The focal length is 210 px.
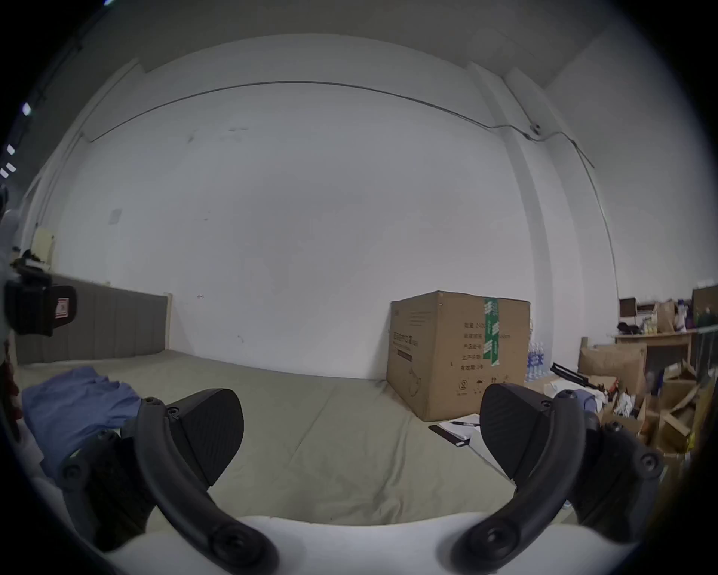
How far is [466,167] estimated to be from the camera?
1640 millimetres

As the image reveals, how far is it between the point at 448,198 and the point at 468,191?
269 millimetres

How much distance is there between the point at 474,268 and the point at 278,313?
144.1 cm

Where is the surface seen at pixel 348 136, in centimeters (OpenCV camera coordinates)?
(-8.6, -125.7, 148.6)

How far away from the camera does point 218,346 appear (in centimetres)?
113.5

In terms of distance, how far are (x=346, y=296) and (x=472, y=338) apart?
2.577 ft

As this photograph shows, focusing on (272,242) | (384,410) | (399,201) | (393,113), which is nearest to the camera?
(384,410)

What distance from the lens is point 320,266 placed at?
1309mm

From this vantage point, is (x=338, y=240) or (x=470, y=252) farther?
(x=470, y=252)

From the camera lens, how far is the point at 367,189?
1433mm

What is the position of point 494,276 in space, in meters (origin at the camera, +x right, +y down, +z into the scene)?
(1.118, -0.097, 1.518)

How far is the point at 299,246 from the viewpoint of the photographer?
1304mm

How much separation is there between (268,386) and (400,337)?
0.71 meters

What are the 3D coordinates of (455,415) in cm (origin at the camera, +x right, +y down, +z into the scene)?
(37.7, 49.7, 68.0)

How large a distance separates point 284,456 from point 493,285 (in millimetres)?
1749

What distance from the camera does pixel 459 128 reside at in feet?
5.71

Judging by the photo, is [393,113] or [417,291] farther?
[393,113]

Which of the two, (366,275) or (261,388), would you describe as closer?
(261,388)

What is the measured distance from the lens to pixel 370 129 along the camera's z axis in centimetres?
153.4

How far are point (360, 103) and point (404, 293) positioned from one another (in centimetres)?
187.7

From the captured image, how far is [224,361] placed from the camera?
1.12 m

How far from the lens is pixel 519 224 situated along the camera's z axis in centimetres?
167.9

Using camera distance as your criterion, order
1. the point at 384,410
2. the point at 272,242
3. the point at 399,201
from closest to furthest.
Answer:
1. the point at 384,410
2. the point at 272,242
3. the point at 399,201
